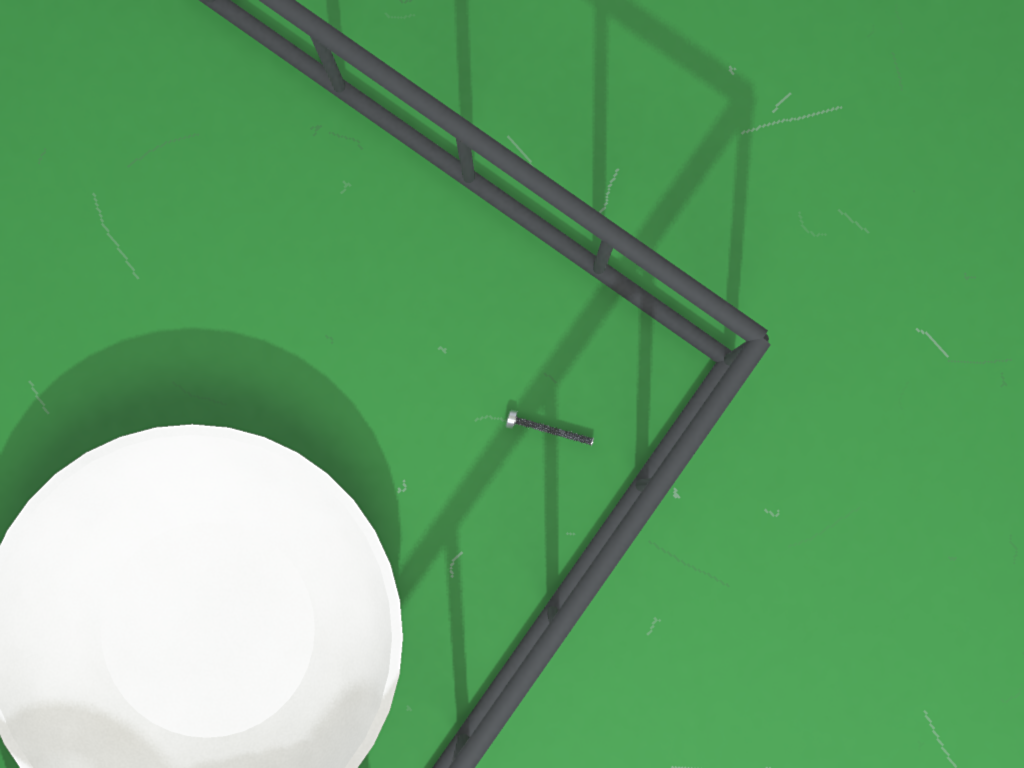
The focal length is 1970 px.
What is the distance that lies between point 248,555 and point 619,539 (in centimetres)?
13.8

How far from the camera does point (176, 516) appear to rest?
0.598 metres

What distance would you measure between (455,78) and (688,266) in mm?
93

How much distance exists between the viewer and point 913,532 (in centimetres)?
60.4

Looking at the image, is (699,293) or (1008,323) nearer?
(699,293)

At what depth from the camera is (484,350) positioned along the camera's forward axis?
60.7 cm

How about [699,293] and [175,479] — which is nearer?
[699,293]

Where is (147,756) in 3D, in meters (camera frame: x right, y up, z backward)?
(-0.109, -0.112, -0.590)

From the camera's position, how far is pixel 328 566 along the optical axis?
592mm

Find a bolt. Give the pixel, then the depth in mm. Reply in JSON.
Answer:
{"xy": [545, 428], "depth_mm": 602}

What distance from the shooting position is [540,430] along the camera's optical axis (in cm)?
60.3

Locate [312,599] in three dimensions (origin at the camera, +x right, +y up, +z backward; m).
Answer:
(-0.061, -0.066, -0.599)

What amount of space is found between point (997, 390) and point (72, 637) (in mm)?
292

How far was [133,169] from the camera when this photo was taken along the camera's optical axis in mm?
611

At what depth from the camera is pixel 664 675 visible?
1.974 ft

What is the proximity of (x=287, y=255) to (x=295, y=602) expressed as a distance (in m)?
0.107

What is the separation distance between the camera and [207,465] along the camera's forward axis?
1.920ft
